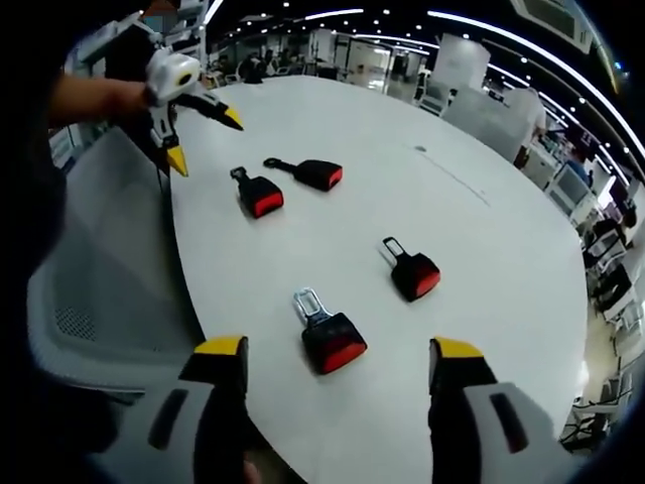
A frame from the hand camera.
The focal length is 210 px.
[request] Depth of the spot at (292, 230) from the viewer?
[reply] 11.0 inches.
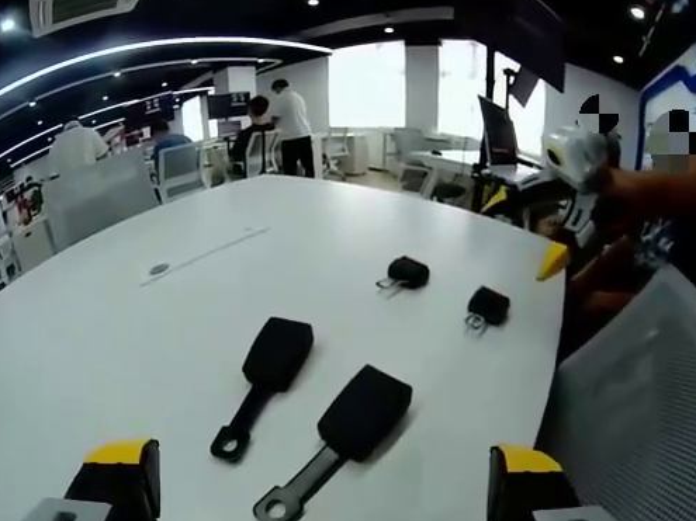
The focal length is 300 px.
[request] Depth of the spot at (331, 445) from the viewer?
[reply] 7.4 inches.
